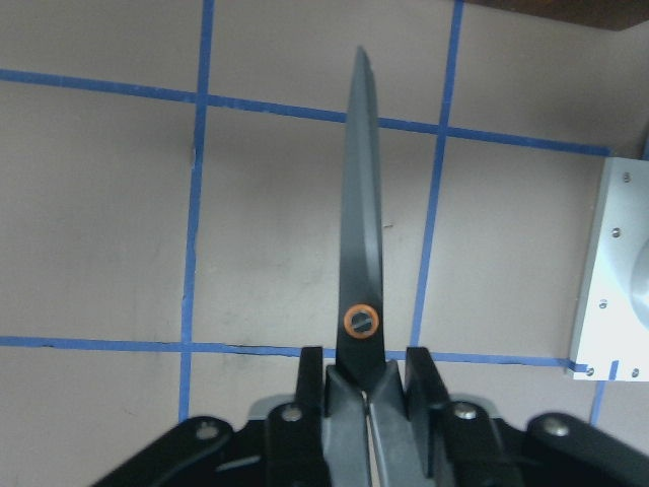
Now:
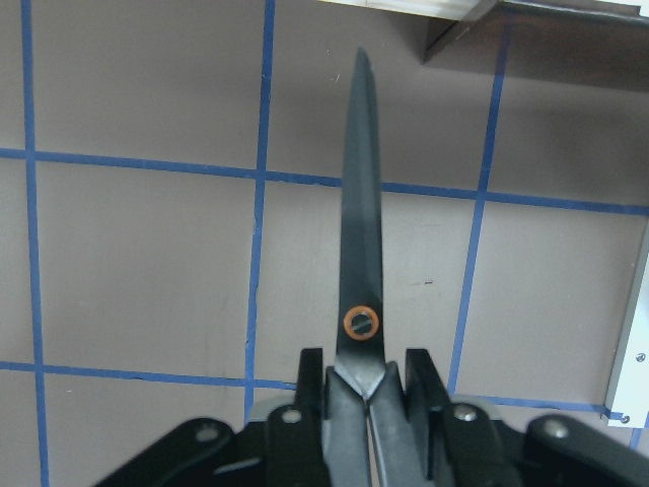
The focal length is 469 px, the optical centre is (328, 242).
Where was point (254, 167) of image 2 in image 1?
[193, 90]
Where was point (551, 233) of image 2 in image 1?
[512, 174]
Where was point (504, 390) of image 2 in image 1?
[470, 345]
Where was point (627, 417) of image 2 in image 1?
[591, 369]
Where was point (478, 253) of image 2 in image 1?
[440, 194]
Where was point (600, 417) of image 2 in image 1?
[565, 371]
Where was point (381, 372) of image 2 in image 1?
moved
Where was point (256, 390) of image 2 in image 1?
[194, 355]
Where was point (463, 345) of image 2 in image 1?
[427, 296]
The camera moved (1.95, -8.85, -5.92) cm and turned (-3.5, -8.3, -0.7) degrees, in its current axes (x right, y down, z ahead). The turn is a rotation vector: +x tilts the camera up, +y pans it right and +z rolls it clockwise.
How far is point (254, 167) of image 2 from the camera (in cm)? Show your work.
Match in image 1: (193, 90)
Lens distortion: small
Without the rotation = (193, 90) rotated by (3.5, 8.3, 0.7) degrees = (264, 62)
Shift in y = 62 - 167 = -105 px
Pixels from centre = 62 - 242 = -180 px
Depth = (focal length * move down - pixels from centre * move ahead) / shift = (469 * (-8.85) - (-180) * (-5.92)) / (-105) = (-4150.65 - 1065.6) / (-105) = -5216.25 / (-105) = 49.7 cm
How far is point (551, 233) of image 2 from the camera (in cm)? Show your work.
Match in image 1: (512, 174)
Lens distortion: small
Without the rotation = (512, 174) rotated by (3.5, 8.3, 0.7) degrees = (600, 141)
Shift in y = 141 - 233 = -92 px
Pixels from centre = 141 - 242 = -101 px
Depth = (focal length * move down - pixels from centre * move ahead) / shift = (469 * (-8.85) - (-101) * (-5.92)) / (-92) = (-4150.65 - 597.92) / (-92) = -4748.57 / (-92) = 51.6 cm
